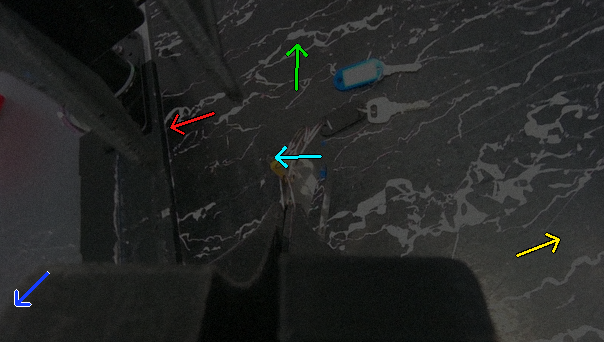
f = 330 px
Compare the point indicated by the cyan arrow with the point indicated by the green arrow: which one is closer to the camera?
the point indicated by the cyan arrow
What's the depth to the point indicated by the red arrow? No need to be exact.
15 in
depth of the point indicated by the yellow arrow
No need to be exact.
8 in
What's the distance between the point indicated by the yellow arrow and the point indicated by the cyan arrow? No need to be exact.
9 in
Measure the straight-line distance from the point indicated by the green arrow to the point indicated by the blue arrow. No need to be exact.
14 in
